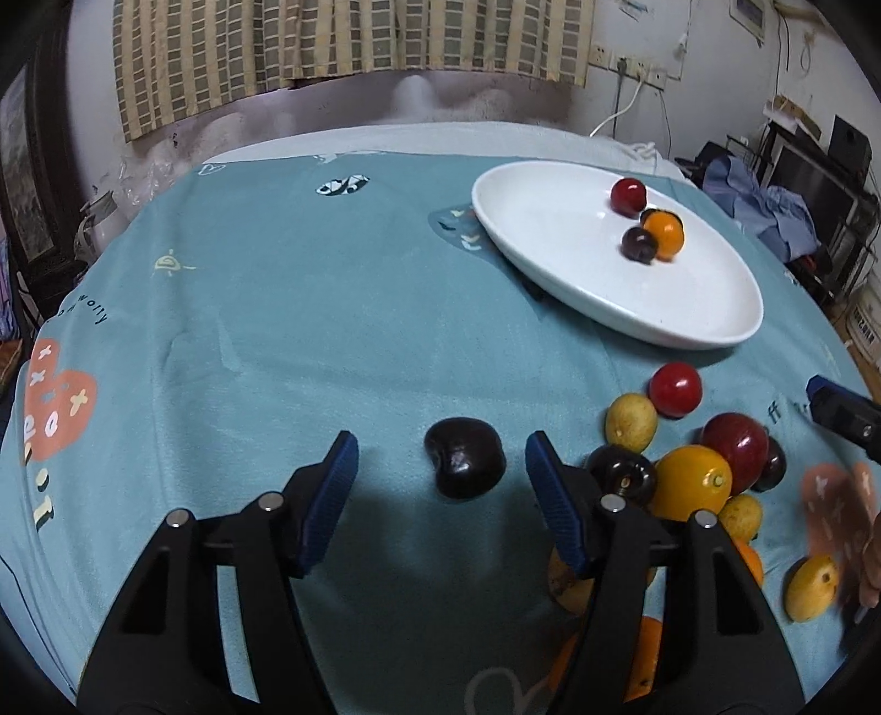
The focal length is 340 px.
If the camera's far clipping plane were pulled steadily inward, which of the red fruit at column 628, row 196 or the dark cherry at column 466, row 465 would get clipped first?
The red fruit
Suppose a radar at the camera lens pinged once. Would the echo off the dark cherry at column 466, row 465 arrive after the echo off the red fruit at column 628, row 196?
No
If the dark cherry at column 466, row 465 is to end up where the red fruit at column 628, row 196 is now, must it go left or right in the camera view?
Right
Which horizontal direction in the camera image points from the dark cherry at column 466, row 465 toward the red fruit at column 628, row 196: left or right?
Right
